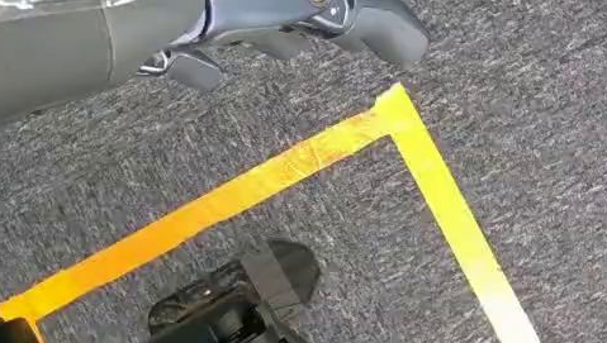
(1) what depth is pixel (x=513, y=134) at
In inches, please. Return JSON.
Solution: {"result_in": 20.0}
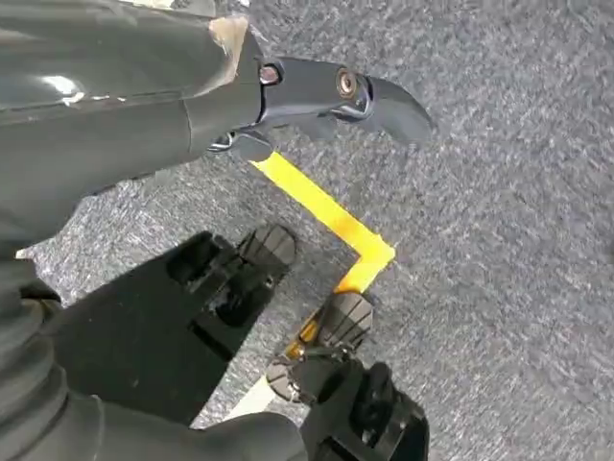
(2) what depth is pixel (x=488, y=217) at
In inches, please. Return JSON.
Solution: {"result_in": 22.6}
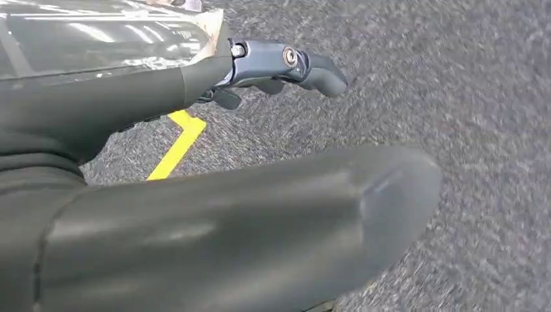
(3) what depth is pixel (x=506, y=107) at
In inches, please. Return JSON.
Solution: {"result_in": 20.3}
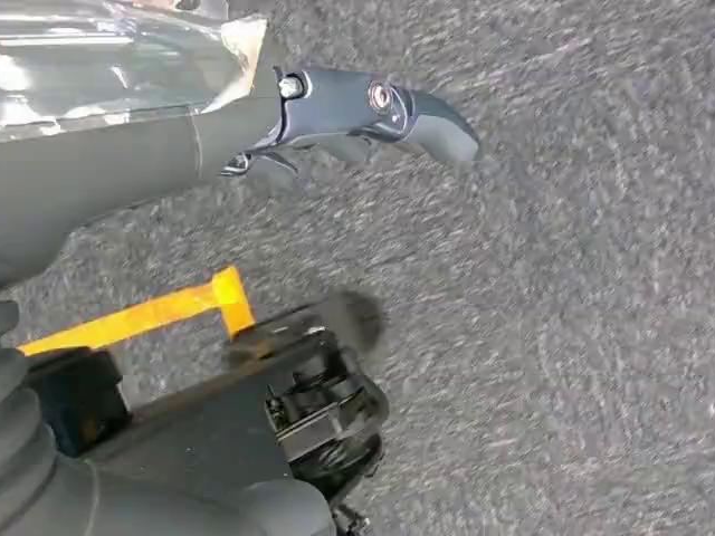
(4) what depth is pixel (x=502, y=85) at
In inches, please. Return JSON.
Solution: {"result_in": 21.8}
